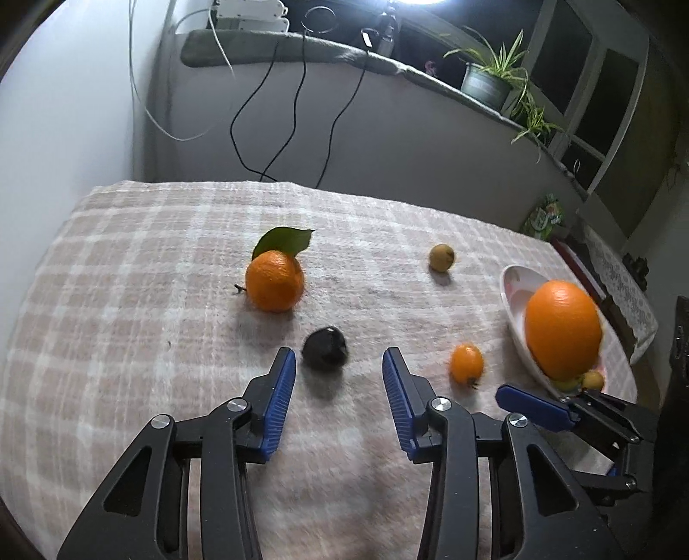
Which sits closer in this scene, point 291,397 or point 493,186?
point 291,397

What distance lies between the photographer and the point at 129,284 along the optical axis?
139 millimetres

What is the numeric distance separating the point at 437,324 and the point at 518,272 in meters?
0.135

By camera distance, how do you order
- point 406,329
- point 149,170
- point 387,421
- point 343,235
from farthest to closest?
point 149,170 > point 343,235 > point 406,329 > point 387,421

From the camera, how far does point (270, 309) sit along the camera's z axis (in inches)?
6.11

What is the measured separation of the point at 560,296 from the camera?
0.136 m

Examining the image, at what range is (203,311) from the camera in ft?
0.482

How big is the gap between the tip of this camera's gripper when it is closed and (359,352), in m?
0.034

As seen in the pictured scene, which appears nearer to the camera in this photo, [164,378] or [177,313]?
[164,378]

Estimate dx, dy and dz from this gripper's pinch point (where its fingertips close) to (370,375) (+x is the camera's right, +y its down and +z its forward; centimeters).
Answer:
(1.9, 1.8, 2.1)

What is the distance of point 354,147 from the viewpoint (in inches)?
20.34

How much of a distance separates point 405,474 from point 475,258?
10.04 inches

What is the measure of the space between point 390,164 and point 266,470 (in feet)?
2.021

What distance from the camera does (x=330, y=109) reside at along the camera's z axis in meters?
0.430

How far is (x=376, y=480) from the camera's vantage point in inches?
4.24

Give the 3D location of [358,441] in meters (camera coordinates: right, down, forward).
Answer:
(0.010, 0.080, 0.122)

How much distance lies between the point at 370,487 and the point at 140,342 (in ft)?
0.483

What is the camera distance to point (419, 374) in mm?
160

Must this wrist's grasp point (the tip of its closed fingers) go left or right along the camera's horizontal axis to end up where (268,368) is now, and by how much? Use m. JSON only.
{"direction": "left", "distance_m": 0.039}

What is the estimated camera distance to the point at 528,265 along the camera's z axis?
334mm

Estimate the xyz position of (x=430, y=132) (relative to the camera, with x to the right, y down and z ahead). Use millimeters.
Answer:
(211, -358, 516)

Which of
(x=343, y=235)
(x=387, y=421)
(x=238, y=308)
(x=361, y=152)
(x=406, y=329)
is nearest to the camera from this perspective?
(x=387, y=421)

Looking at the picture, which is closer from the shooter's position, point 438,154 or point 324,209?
point 324,209

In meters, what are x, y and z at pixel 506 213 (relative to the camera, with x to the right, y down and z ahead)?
(0.589, -0.261, 0.776)

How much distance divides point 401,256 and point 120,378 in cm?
23.9

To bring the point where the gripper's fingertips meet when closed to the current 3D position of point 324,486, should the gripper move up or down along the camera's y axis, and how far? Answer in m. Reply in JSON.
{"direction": "down", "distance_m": 0.060}

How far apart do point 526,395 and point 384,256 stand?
0.537 ft
